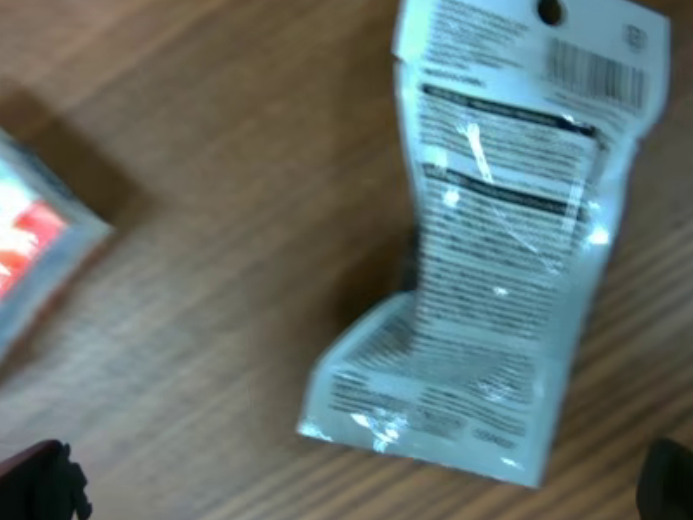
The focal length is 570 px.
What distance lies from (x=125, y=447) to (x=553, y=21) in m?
0.17

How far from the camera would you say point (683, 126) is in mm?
168

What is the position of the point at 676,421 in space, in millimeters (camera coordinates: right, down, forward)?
(106, 52, 176)

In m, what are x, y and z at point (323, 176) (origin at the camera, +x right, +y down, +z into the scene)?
(-0.006, -0.024, 0.164)

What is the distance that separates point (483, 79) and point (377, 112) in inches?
1.27

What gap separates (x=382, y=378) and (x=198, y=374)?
2.26 inches

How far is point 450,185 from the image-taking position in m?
0.14

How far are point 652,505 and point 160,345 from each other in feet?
0.43

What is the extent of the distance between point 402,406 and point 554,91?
0.09m

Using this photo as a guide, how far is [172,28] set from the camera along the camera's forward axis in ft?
0.52

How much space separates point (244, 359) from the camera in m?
0.17

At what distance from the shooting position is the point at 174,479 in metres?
0.17

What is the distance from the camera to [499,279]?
5.71 inches

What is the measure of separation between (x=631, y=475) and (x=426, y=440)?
0.07 metres

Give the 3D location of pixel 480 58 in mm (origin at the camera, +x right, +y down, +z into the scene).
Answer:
(34, -51, 144)

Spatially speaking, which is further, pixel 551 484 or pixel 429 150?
pixel 551 484

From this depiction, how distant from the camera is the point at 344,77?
16.2cm

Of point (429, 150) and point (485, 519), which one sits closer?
point (429, 150)

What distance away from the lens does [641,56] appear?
15.7 cm

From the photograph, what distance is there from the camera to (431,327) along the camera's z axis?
142 millimetres
